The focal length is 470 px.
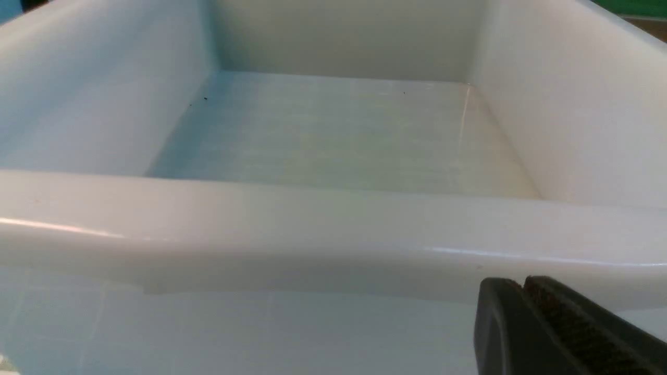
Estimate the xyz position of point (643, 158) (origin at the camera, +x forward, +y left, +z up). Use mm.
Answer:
(286, -186, 21)

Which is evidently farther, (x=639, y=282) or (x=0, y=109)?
(x=0, y=109)

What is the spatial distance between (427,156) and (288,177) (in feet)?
0.447

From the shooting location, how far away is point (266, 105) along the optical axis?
1.681 feet

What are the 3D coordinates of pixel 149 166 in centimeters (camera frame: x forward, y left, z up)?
(40.0, 15.7, 2.2)

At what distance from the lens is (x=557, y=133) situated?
0.390 meters

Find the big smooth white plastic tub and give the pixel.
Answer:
[334,229]

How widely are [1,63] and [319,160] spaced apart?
248mm

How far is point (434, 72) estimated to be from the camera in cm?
59.2

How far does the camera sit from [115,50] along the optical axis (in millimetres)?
341

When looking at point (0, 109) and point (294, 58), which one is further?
point (294, 58)

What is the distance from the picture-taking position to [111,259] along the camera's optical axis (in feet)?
0.448

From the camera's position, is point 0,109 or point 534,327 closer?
point 534,327

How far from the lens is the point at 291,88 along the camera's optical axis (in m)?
0.557

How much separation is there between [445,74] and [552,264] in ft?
1.639

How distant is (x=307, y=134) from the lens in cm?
46.7

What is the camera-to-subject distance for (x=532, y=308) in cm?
9.9

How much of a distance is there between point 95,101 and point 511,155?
0.362 metres
